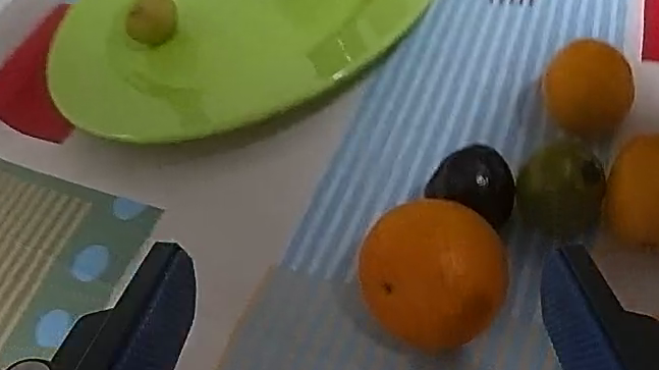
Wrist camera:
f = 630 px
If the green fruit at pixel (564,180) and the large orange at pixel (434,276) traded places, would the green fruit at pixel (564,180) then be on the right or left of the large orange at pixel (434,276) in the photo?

left

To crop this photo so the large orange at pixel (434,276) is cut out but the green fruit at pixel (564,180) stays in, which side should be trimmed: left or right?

left

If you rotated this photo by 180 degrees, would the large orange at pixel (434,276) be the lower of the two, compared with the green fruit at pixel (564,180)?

no

